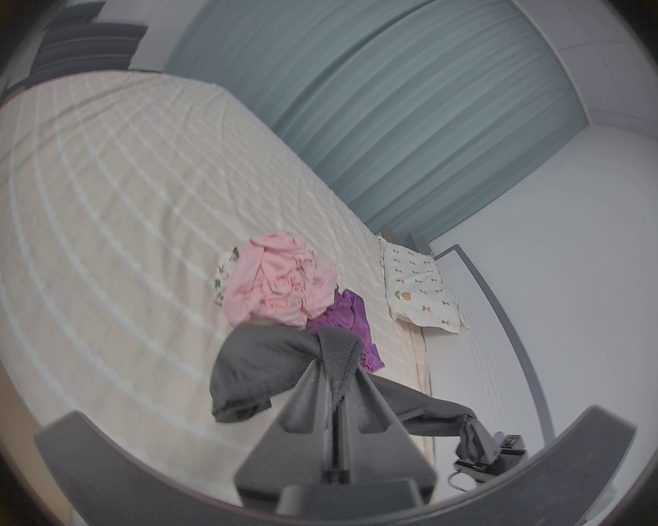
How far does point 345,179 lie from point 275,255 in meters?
1.26

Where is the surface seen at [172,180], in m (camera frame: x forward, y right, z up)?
(0.357, -0.388, 0.203)

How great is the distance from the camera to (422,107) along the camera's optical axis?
101.3 cm

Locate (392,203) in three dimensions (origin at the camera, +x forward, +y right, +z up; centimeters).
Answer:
(148.5, 53.5, 49.8)

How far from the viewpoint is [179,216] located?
0.34m

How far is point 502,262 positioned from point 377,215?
1027mm

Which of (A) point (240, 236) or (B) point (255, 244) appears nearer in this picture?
(B) point (255, 244)

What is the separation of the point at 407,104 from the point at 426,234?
1092mm

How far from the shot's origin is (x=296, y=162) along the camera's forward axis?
1.03 meters

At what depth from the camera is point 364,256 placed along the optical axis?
0.95 meters

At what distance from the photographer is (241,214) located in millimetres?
483

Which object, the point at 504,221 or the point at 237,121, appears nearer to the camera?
the point at 237,121

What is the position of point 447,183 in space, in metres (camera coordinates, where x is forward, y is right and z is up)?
(1.275, 0.951, 0.644)

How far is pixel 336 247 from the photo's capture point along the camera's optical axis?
77.4 centimetres

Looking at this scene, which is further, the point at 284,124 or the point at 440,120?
the point at 284,124

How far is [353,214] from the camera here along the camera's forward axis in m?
1.24

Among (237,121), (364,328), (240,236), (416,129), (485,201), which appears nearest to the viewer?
(240,236)

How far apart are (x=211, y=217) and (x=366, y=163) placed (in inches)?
50.06

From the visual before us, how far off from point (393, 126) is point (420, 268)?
1.04 meters

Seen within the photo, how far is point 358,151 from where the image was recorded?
1.29 metres

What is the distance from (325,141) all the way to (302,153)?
21.0cm

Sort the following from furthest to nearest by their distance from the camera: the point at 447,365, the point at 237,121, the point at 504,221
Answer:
the point at 504,221
the point at 237,121
the point at 447,365

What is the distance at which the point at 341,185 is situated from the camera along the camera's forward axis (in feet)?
4.82
